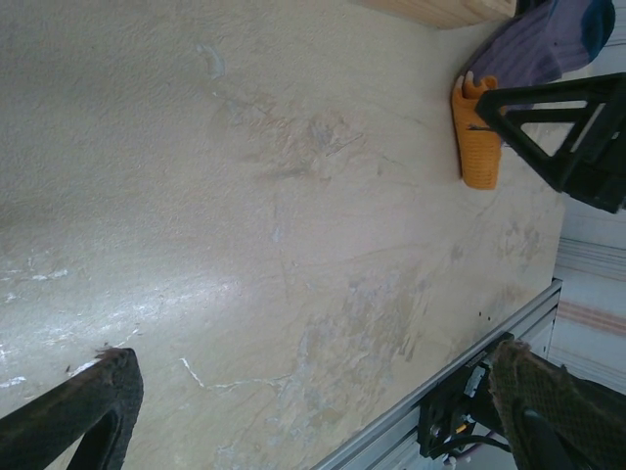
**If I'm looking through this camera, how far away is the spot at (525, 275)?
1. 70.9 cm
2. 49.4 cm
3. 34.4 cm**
2

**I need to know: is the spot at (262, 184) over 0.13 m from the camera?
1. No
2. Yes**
2

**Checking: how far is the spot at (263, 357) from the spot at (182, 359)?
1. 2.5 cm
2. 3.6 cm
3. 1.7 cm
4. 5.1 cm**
4

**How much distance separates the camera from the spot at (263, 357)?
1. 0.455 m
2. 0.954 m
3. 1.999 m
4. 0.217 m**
4

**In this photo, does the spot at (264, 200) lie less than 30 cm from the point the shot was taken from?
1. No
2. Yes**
2

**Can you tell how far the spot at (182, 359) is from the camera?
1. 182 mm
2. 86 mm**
1

